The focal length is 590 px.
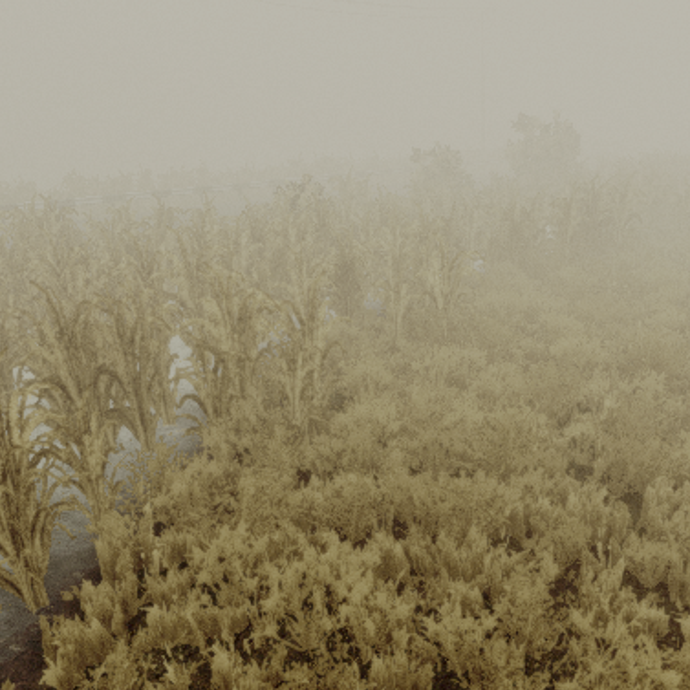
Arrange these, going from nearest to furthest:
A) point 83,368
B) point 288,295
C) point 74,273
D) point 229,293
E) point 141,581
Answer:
point 141,581
point 83,368
point 229,293
point 74,273
point 288,295

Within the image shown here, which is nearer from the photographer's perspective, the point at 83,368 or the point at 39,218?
the point at 83,368

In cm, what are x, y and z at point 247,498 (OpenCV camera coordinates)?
(-73, 116, 448)

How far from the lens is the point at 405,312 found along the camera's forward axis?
8645 millimetres

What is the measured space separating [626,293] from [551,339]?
2723mm

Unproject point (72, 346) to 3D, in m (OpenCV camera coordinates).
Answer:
(-2.71, 0.01, 5.90)

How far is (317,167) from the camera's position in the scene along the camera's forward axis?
1286 inches

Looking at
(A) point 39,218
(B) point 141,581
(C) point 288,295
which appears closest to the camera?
(B) point 141,581

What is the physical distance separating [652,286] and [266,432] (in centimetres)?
828

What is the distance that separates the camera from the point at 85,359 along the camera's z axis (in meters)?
5.57

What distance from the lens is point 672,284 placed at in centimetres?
952

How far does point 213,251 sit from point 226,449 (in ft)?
12.4

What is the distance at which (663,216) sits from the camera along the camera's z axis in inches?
658

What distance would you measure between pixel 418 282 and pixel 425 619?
669 centimetres

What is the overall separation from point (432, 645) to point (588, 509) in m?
1.70

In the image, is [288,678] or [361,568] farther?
[361,568]

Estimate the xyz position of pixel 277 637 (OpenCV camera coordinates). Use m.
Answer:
(-0.42, 1.83, 3.71)

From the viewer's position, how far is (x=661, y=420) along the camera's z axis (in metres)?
6.54

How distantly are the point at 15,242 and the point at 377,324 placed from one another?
24.3 ft

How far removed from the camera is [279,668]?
3.30m

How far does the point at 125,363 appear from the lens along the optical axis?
20.2 feet

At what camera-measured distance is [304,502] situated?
5015 millimetres

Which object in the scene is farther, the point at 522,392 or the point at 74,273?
the point at 74,273
